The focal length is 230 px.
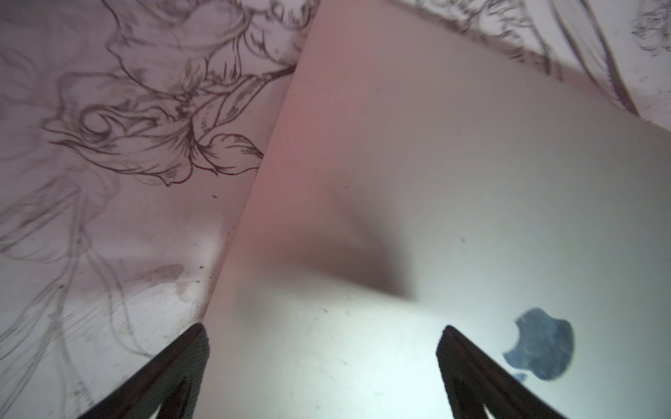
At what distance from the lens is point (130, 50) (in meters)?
0.09

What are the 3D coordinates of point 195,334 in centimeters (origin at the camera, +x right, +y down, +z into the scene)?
(-4.4, 4.2, 8.1)

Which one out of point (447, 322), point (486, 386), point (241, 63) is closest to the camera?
point (486, 386)

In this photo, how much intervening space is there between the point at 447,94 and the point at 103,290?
18.3 centimetres

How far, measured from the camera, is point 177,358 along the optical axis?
0.07 m

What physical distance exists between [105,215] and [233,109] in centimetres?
6.7

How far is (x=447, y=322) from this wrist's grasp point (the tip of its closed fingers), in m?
0.07

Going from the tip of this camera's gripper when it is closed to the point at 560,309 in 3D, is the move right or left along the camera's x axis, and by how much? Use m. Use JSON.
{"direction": "right", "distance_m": 0.123}

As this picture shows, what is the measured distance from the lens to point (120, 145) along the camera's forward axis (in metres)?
0.09

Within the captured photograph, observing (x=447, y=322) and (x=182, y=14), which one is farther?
(x=447, y=322)

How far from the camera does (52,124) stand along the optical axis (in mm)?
87

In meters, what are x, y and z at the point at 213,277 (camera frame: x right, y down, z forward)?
(-0.054, 0.033, 0.115)

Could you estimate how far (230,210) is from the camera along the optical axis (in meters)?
0.11

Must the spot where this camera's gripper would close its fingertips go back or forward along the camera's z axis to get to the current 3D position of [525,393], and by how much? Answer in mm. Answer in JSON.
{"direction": "back", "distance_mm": 31}

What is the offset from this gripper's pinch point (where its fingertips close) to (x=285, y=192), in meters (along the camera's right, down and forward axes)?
(-0.020, -0.057, 0.021)

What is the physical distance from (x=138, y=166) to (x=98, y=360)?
0.281ft

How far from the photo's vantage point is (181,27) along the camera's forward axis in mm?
93

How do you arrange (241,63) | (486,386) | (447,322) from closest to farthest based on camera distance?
(486,386)
(241,63)
(447,322)

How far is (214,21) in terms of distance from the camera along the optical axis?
0.10m

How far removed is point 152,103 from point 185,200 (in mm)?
38

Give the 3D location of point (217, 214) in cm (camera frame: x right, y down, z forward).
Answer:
(-5.0, 0.4, 11.0)

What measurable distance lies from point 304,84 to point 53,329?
0.15 m

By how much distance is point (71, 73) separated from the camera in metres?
0.09

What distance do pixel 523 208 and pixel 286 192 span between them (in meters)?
0.12

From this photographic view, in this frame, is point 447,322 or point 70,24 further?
point 447,322

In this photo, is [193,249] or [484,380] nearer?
[484,380]

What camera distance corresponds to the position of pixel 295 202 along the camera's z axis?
0.388 ft
